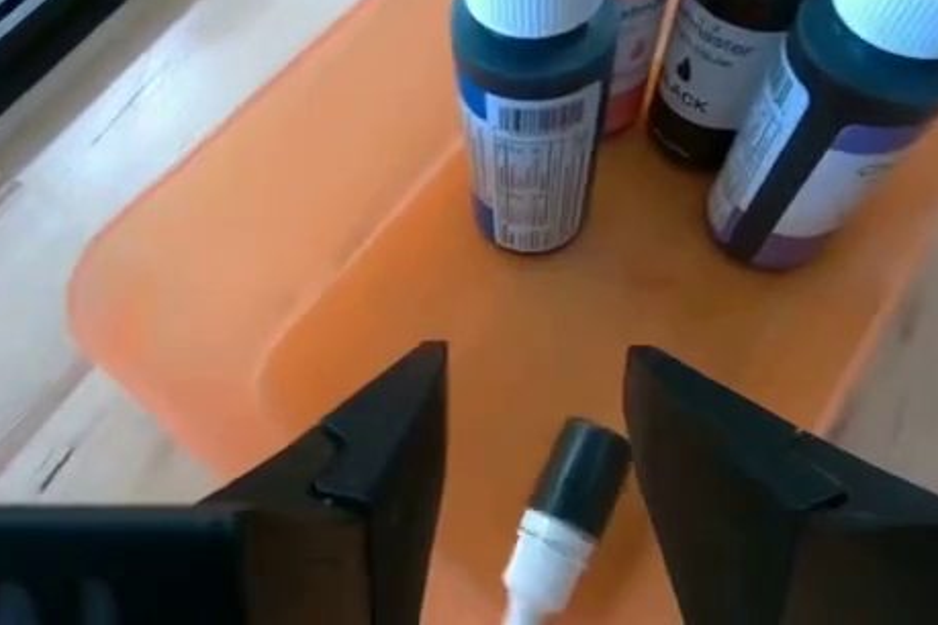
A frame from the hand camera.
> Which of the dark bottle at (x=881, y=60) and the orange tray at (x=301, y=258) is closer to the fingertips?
the dark bottle
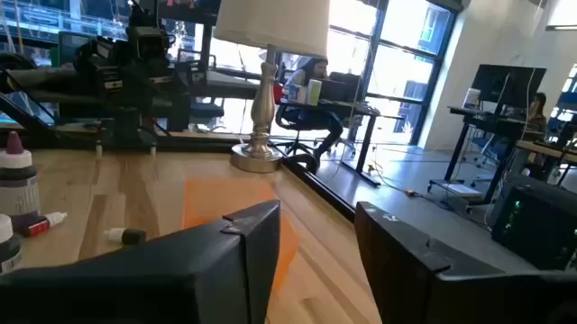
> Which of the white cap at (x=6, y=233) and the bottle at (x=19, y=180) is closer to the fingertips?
the white cap
